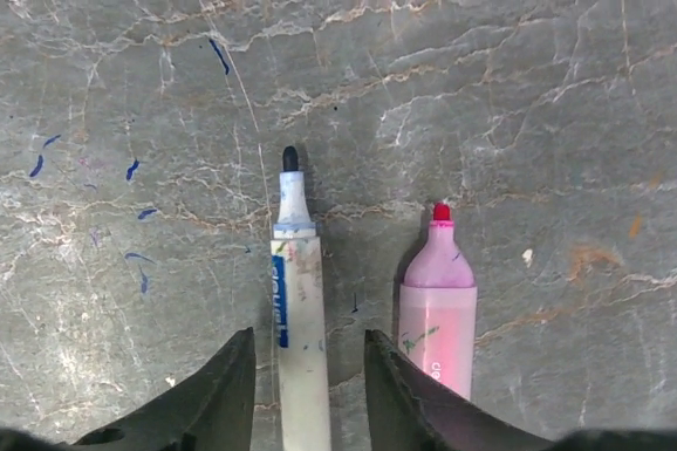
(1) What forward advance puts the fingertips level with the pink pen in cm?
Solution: 1.0
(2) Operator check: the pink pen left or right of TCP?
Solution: right
